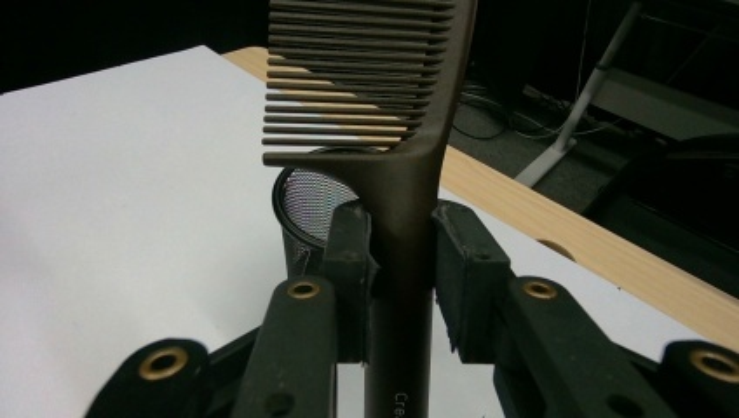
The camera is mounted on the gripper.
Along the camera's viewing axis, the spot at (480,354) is 7.8 centimeters out.
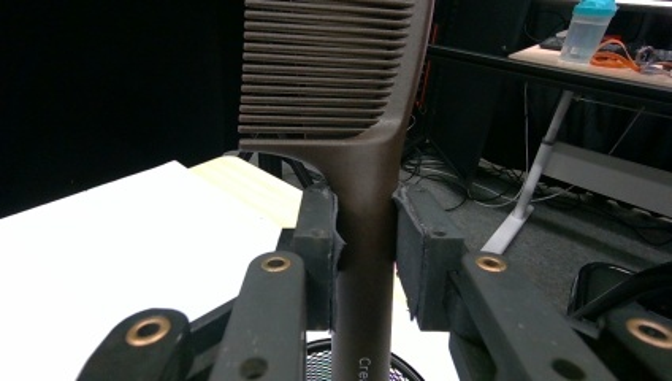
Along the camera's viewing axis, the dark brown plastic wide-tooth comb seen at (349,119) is 7.9 centimeters out.
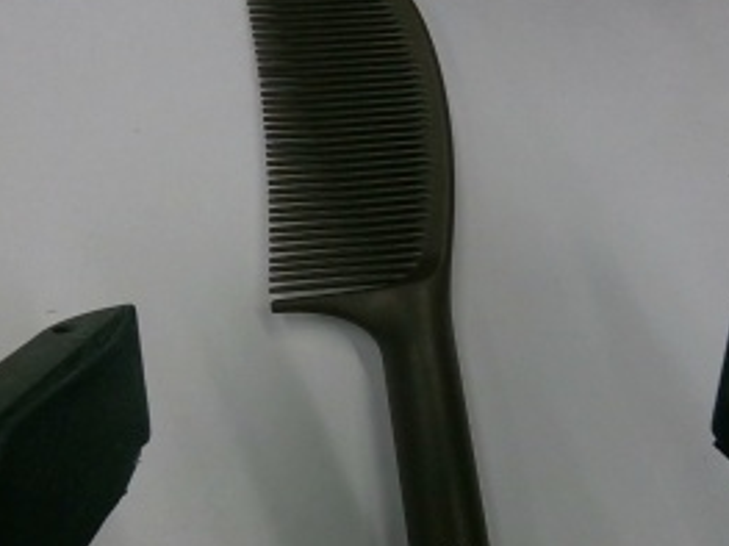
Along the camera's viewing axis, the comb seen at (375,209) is 15.7 centimeters out.
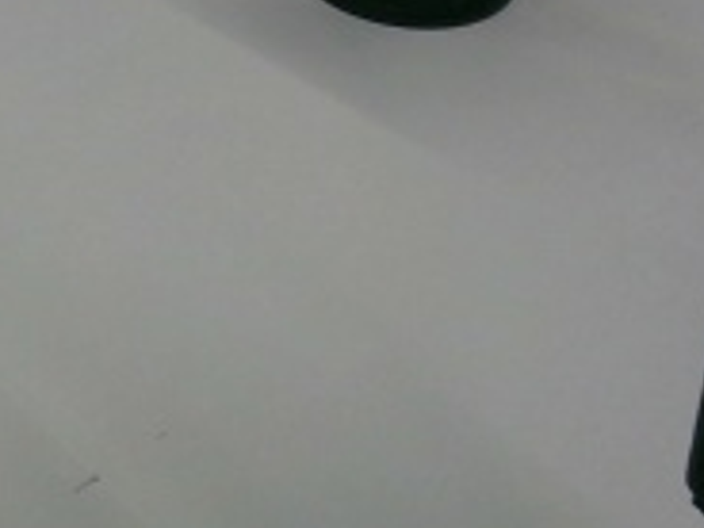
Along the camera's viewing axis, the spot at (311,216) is 23.3 centimeters out.
